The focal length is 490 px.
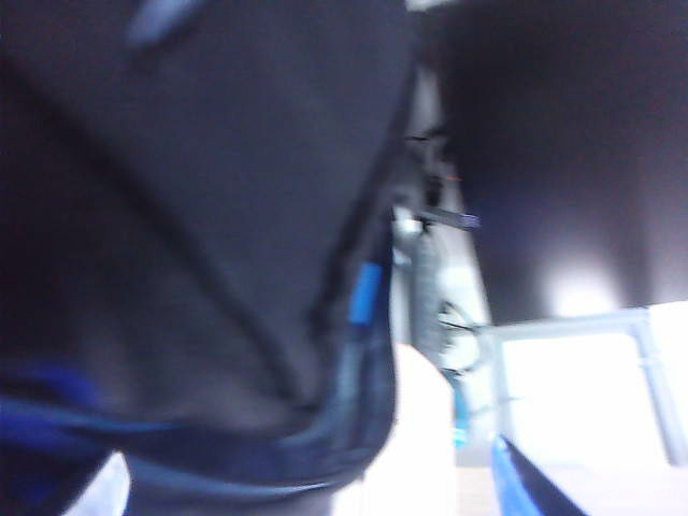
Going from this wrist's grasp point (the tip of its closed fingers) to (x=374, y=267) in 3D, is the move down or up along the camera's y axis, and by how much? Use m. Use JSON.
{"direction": "up", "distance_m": 0.033}

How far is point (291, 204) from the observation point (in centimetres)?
19.7

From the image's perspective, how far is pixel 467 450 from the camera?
2.968ft

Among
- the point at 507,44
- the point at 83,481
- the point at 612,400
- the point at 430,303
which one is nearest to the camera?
the point at 83,481

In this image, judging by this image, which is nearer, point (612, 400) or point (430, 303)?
point (430, 303)

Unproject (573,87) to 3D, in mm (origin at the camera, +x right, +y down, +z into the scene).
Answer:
(212, -165, 472)

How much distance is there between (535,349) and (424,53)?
2.379 ft

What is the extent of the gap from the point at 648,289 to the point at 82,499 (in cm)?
77.8

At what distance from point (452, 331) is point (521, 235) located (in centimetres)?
38.6

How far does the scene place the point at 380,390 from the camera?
9.70 inches

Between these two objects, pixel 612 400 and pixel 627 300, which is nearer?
pixel 627 300

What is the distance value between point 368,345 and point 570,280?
0.54 metres

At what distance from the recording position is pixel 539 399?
0.94 meters

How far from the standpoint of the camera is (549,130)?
512 mm

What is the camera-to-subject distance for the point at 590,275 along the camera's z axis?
0.69m

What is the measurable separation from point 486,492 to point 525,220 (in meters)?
0.44

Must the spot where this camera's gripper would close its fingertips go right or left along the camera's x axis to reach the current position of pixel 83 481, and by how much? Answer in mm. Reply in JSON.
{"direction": "left", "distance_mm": 36}

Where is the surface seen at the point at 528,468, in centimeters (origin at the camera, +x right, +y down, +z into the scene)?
(3.0, 3.6, 8.4)

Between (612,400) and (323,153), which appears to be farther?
(612,400)

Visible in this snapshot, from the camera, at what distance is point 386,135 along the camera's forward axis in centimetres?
27.9

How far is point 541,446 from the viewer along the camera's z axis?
888 millimetres

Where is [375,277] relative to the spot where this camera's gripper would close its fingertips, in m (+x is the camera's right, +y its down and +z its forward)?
(0.022, -0.027, 0.180)

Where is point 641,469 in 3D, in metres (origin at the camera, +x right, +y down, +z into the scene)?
(0.421, 0.307, 0.715)

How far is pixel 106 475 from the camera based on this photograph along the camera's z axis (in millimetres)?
87

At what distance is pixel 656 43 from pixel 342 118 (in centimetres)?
35.9

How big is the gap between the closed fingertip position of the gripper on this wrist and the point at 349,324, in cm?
14.4

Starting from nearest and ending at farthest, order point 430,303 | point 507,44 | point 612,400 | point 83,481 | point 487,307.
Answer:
point 83,481 < point 507,44 < point 430,303 < point 487,307 < point 612,400
